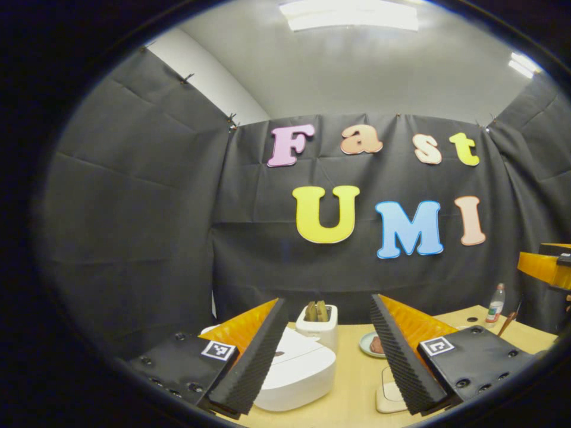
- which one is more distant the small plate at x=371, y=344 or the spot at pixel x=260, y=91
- the spot at pixel x=260, y=91
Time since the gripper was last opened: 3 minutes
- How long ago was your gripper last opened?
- It was last opened 3 minutes ago.
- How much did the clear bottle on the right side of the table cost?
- I can't tell what the bottle cost from the photo.
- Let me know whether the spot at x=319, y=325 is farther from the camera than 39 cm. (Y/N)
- Y
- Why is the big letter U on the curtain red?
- The big letter U isn't red; it's yellow.
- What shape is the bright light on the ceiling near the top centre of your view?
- It looks like a long rectangle.
